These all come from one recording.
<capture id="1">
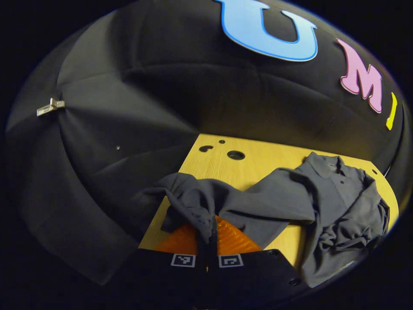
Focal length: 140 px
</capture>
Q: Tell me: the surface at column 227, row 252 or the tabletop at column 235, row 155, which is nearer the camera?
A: surface at column 227, row 252
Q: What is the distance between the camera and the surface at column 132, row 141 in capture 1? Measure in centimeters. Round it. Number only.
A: 42
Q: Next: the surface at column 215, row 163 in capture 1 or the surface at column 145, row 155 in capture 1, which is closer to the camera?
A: surface at column 215, row 163 in capture 1
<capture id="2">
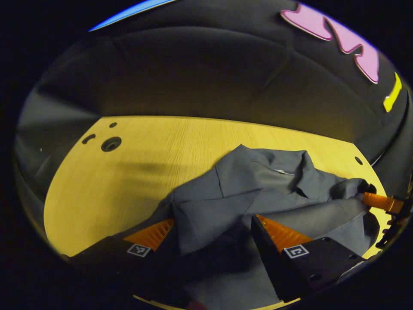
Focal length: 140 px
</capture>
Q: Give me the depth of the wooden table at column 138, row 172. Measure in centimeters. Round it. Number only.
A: 22
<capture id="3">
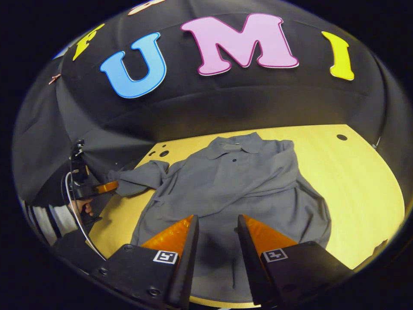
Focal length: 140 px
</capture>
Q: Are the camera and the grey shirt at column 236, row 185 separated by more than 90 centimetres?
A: No
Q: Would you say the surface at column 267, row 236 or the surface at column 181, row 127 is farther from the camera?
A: surface at column 181, row 127
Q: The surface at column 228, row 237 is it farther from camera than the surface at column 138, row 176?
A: No
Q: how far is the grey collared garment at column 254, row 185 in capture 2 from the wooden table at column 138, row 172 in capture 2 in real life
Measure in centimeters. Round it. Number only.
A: 20
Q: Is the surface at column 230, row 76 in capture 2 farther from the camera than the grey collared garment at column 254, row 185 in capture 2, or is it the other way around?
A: surface at column 230, row 76 in capture 2
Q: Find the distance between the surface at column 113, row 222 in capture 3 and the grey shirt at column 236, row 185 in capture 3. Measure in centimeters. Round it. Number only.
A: 48
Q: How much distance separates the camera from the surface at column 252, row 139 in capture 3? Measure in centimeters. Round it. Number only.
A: 54
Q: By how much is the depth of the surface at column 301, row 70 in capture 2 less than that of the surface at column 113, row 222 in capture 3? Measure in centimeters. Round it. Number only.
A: 19
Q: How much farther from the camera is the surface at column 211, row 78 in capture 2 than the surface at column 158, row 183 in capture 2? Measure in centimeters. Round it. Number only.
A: 4
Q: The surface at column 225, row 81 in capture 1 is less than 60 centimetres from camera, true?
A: Yes
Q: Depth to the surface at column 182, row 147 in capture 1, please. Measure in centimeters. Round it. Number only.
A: 51
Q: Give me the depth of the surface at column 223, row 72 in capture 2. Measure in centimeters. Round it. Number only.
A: 23
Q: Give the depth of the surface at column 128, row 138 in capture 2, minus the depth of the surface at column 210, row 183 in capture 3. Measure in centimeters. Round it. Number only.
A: -14
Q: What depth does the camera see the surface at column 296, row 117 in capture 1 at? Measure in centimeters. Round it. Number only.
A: 39
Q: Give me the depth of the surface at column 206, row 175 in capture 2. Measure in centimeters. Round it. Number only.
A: 21
